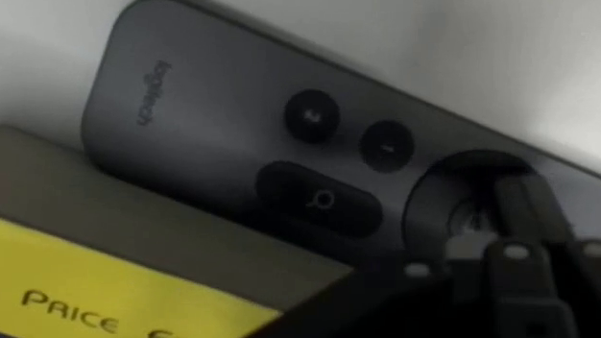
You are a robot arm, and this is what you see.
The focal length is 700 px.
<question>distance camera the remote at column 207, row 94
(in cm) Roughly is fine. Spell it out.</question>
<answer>seventeen centimetres</answer>
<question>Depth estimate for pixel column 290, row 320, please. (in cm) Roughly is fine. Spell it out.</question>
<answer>eleven centimetres</answer>
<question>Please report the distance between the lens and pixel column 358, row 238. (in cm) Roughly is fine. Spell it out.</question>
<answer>eighteen centimetres</answer>
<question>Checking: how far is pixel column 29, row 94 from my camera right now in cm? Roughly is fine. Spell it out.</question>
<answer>eighteen centimetres</answer>
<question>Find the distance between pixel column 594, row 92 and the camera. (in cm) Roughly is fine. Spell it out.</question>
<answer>seventeen centimetres</answer>
